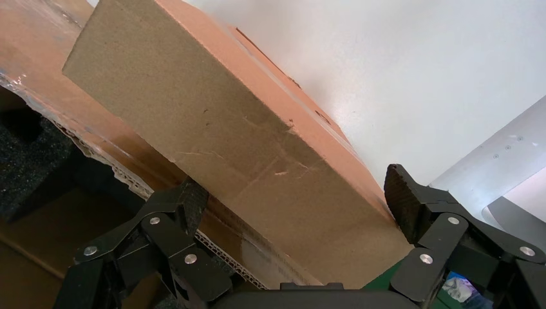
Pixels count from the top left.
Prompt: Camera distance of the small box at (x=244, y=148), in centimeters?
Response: Approximately 12.5 centimeters.

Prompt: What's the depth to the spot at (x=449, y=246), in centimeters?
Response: Approximately 9.0 centimeters.

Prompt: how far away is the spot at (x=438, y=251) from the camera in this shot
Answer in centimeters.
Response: I'd estimate 8.8 centimeters.

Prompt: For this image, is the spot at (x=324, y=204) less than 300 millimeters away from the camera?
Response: yep

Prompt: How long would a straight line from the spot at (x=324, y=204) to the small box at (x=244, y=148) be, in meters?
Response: Around 0.046 meters, point to point.

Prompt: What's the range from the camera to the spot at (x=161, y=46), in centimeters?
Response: It's about 10.9 centimeters away.

